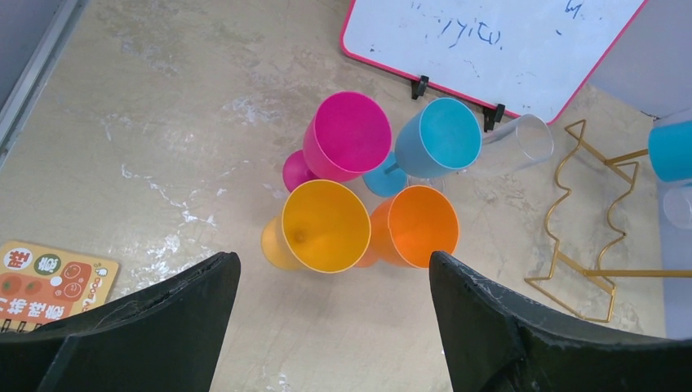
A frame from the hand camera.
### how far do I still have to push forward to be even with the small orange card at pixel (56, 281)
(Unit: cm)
9.7 cm

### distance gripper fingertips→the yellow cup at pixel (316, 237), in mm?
267 mm

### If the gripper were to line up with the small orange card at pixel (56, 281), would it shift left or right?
left

